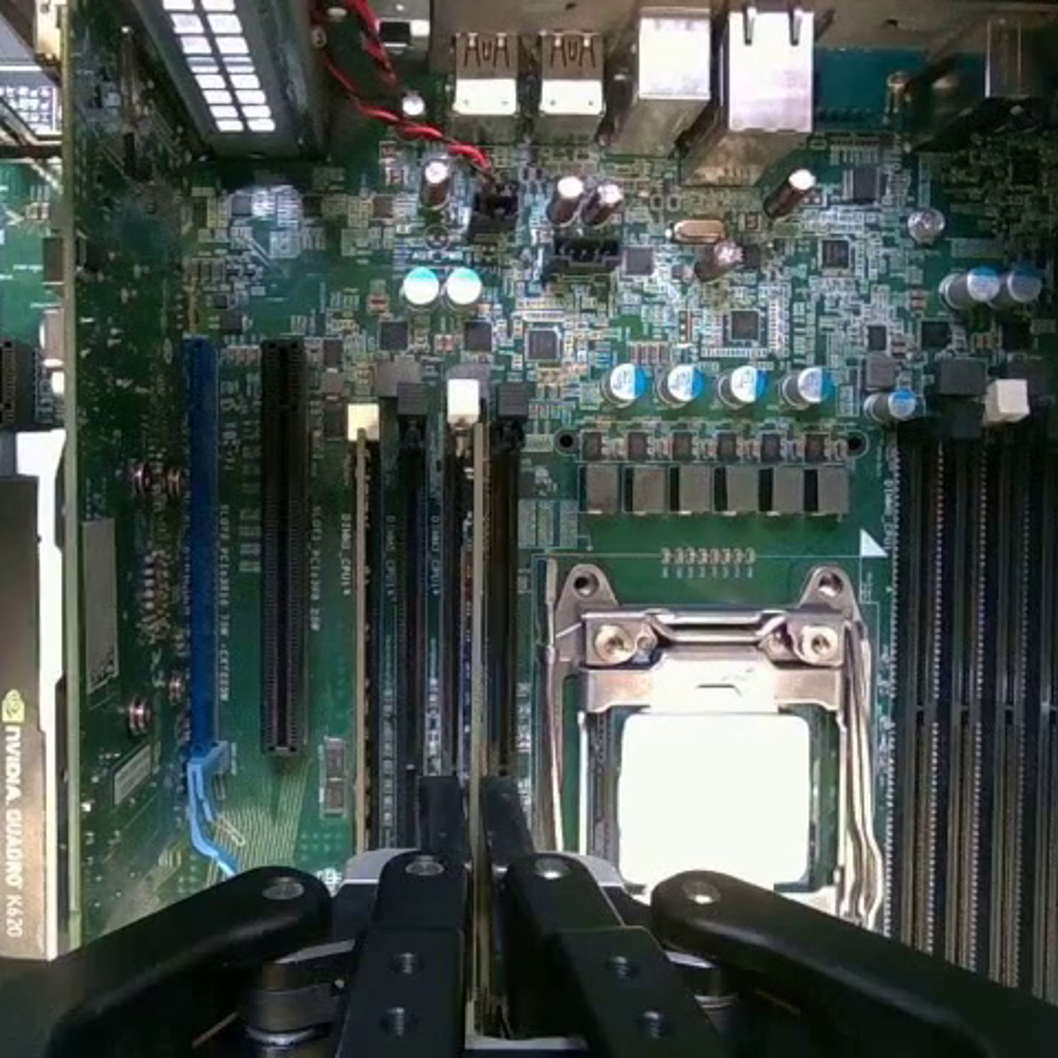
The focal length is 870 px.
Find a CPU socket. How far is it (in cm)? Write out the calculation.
Pixel: (717, 763)
Opposite edges: (549, 743), (869, 746)
Size in pixels = √((869 − 549)² + (746 − 743)²) = 320 px
Actual size ≈ 7.2 cm
Depth = focal length × actual size / size in pixels = 870 × 7.2 / 320 = 19.6 cm
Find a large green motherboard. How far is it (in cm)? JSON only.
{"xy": [688, 267], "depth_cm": 19.6}
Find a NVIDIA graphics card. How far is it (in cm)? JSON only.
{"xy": [23, 706], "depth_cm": 12.6}
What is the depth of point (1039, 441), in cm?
18.3
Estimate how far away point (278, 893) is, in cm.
10.0
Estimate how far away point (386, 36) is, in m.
0.170
